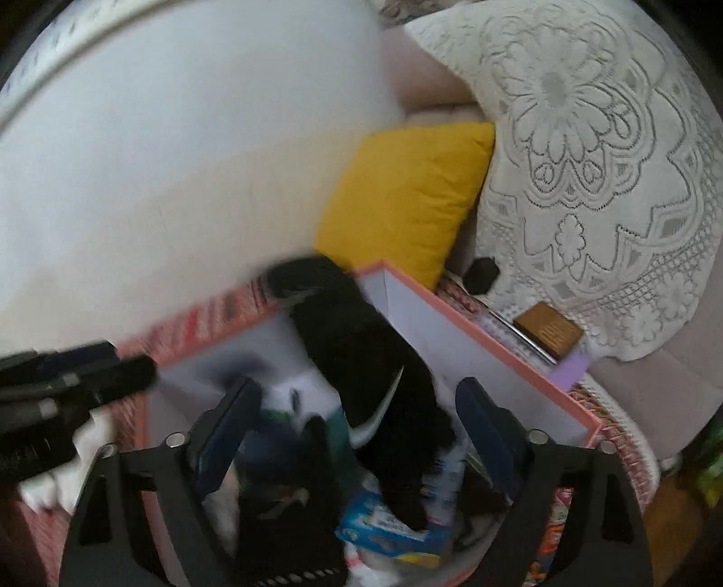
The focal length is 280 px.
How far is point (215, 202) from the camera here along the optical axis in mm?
582

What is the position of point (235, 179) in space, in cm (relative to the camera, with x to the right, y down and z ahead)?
(-29.2, -29.8, 57.7)

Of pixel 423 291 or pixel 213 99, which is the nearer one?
pixel 423 291

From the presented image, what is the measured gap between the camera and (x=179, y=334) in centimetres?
53.1

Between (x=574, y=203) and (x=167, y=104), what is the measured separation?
816 mm

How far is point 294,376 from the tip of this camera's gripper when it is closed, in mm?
268

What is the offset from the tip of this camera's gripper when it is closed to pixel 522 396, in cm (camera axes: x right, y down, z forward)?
(15.3, 5.0, 8.5)

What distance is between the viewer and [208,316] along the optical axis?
56.6cm

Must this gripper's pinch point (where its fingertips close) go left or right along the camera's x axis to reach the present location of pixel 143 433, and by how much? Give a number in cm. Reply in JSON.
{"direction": "left", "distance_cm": 23.3}

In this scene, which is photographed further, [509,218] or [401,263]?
[401,263]

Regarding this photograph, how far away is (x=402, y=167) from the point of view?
484 mm

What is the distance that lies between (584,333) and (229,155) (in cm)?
78.6

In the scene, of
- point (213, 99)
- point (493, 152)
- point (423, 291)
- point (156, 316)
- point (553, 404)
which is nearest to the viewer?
point (553, 404)

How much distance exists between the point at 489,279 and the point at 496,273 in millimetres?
18

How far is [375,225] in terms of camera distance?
1.727 ft

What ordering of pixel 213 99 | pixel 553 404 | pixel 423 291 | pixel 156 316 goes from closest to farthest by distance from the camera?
pixel 553 404 < pixel 423 291 < pixel 213 99 < pixel 156 316

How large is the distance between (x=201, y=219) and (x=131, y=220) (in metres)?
0.198

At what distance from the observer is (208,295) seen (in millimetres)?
680

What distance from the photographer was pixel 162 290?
2.011 feet

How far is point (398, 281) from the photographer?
1.162 feet

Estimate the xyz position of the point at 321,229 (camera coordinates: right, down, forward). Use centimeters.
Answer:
(-9.1, -19.2, 70.1)

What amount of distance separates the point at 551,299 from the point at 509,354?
0.215 metres

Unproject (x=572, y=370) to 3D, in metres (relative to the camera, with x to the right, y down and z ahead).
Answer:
(0.304, 0.094, 0.296)

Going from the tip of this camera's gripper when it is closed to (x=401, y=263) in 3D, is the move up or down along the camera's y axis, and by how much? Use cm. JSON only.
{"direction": "up", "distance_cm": 10.8}

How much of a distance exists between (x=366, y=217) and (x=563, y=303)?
40.3cm

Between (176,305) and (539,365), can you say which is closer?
(539,365)

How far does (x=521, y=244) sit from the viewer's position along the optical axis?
38.8cm
